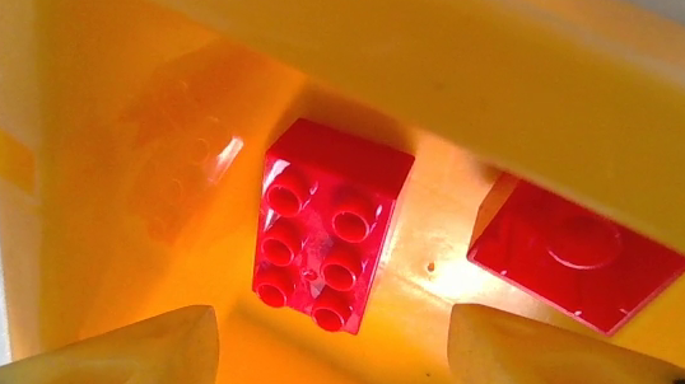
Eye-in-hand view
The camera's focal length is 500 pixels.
distance gripper fingertips→the red brick seen at (330,225)? around 2.8 centimeters
